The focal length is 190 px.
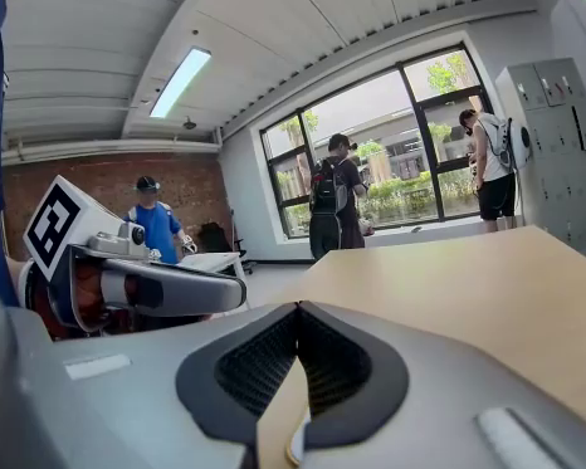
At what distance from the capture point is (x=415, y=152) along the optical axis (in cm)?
193.7

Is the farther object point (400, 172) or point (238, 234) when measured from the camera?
point (238, 234)

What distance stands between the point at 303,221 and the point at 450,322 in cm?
297.3

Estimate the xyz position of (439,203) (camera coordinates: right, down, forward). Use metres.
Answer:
(1.780, -0.337, 1.912)

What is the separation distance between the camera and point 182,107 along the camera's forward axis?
2.15 metres

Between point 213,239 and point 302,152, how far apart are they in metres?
2.10

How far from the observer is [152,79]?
1.40 meters

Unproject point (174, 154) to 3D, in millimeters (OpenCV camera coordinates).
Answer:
(-2137, -1367, 2875)

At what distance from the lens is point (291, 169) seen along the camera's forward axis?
3047 mm

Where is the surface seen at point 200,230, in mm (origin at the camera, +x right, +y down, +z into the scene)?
(-1642, -39, 3208)

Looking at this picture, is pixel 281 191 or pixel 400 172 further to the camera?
pixel 281 191

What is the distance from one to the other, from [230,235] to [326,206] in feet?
8.92

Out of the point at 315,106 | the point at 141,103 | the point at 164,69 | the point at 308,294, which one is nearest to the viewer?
the point at 308,294

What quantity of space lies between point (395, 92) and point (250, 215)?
9.932 ft

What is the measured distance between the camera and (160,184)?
8.898 ft

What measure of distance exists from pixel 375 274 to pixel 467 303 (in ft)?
1.06

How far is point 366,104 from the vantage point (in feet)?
6.78

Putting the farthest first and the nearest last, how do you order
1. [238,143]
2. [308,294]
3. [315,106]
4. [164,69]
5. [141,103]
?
[238,143]
[315,106]
[141,103]
[164,69]
[308,294]

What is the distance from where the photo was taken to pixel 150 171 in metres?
2.59

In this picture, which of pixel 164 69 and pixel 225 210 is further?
pixel 225 210

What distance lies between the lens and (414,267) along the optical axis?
0.59 metres

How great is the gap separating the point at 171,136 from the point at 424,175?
4.05 meters

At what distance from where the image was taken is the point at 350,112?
7.306 ft
